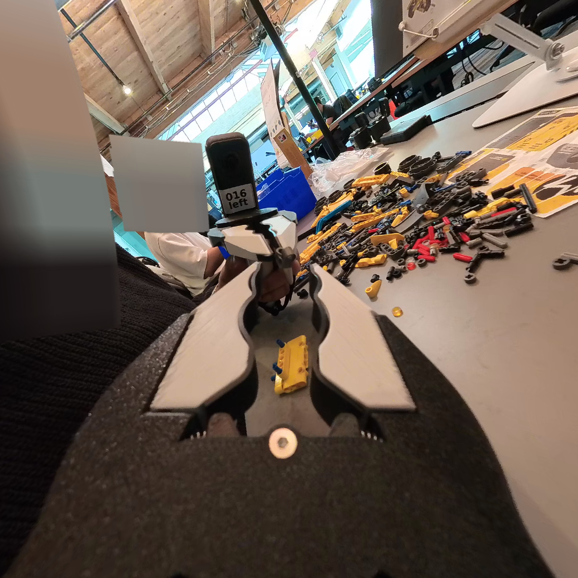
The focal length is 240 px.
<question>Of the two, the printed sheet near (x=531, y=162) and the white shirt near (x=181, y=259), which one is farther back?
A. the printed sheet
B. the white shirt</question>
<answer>B</answer>
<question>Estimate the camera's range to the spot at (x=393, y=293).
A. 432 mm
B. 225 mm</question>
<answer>B</answer>
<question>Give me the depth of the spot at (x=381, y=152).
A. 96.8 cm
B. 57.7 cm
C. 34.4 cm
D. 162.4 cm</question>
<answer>B</answer>
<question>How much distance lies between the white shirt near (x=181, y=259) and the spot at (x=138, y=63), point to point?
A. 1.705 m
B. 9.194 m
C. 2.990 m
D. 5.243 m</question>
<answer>D</answer>
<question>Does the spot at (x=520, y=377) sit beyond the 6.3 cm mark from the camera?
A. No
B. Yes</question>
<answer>B</answer>
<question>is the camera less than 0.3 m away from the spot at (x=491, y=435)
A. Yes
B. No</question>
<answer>A</answer>
